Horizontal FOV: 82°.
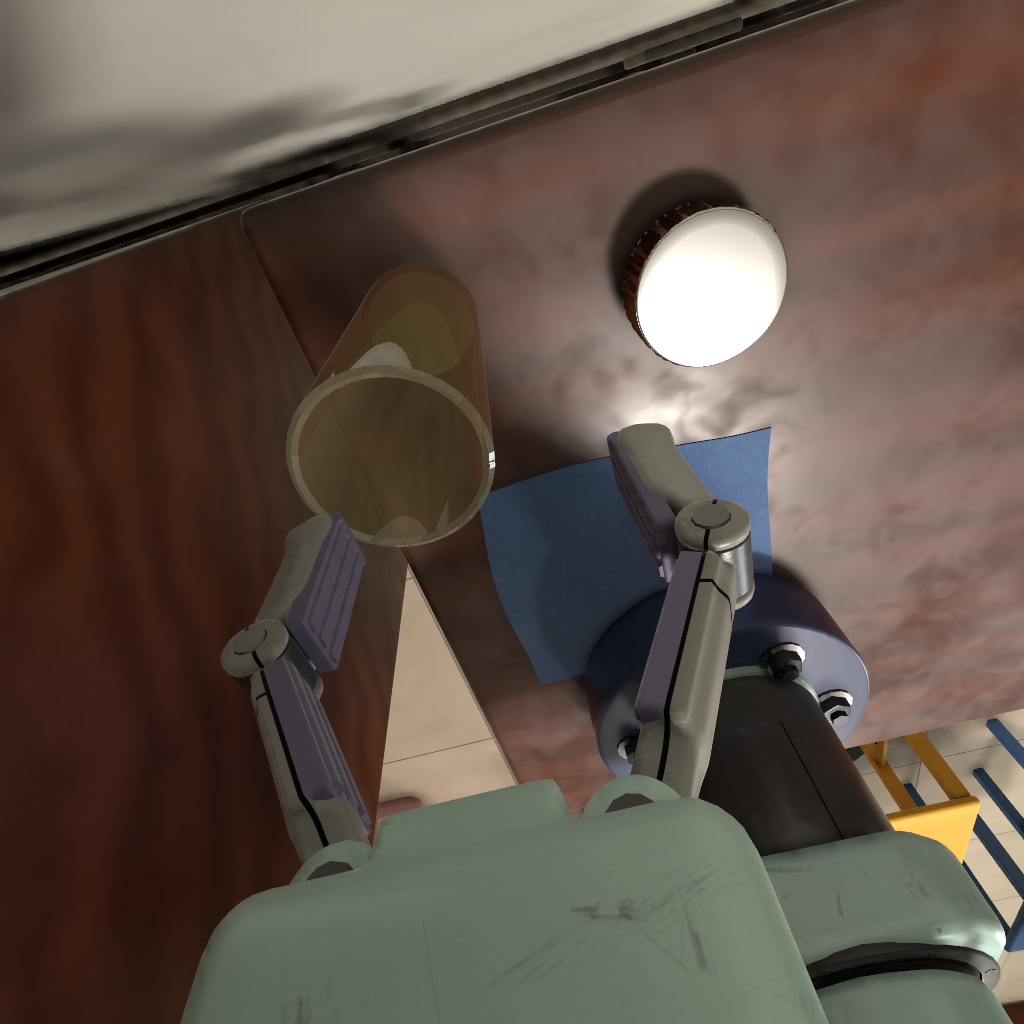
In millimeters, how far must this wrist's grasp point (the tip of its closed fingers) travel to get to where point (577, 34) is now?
115

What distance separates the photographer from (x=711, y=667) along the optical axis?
0.258ft

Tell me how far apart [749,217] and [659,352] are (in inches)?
2.34

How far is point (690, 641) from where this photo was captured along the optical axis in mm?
79

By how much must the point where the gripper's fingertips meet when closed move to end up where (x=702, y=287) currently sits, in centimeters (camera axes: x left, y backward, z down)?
(-8.5, -11.1, -9.5)

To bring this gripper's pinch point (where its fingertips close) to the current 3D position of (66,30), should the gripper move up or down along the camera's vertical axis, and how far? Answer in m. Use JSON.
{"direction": "up", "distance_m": 0.027}

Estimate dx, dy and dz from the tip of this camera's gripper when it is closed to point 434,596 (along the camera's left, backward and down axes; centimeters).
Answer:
(4.0, -22.1, 4.8)

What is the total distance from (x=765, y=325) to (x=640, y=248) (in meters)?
0.06

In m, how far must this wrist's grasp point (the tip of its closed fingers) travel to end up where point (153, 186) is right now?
0.12

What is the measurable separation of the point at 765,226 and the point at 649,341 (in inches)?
2.36

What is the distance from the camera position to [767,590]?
0.34 meters

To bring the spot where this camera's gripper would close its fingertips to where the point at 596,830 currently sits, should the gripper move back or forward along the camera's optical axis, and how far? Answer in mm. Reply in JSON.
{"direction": "back", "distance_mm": 76}

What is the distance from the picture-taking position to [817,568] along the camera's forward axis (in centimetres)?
36.0

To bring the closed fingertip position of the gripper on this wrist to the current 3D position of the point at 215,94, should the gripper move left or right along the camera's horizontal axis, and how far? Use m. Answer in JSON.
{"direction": "left", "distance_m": 0.024}

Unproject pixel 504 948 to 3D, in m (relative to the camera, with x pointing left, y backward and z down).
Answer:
(0.001, -0.048, 0.035)

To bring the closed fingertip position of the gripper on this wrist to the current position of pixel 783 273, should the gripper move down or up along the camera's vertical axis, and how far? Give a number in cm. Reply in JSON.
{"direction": "up", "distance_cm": 10.0}

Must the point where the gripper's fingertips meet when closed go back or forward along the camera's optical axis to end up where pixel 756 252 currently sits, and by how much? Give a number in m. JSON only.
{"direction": "forward", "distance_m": 0.105}

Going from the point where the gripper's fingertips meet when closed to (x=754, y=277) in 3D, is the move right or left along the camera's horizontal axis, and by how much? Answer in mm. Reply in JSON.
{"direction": "right", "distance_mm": 106}

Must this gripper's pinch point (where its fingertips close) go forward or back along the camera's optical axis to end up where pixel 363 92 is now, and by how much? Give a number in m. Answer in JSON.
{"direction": "back", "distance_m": 0.026}

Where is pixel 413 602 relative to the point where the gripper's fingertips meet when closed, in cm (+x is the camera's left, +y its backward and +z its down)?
(21.4, -118.3, 20.0)
